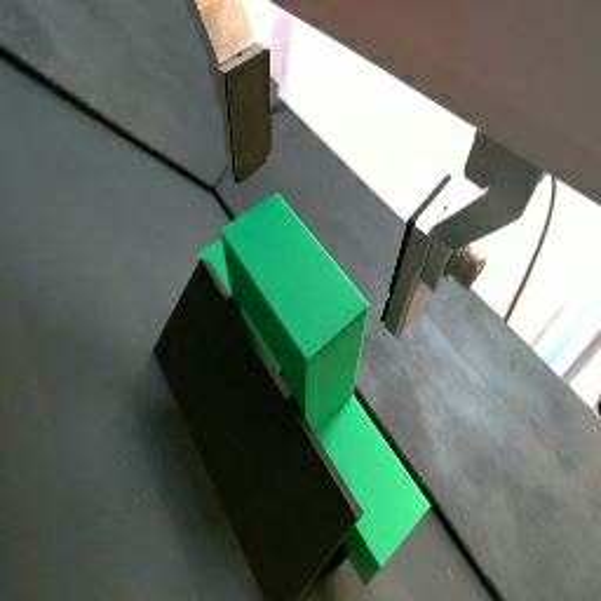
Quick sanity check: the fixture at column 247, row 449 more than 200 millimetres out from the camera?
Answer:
No
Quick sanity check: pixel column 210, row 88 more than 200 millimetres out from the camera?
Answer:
Yes
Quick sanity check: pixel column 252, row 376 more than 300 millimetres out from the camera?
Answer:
No
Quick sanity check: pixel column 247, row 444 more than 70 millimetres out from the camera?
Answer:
Yes
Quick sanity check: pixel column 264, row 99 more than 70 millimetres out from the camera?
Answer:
Yes
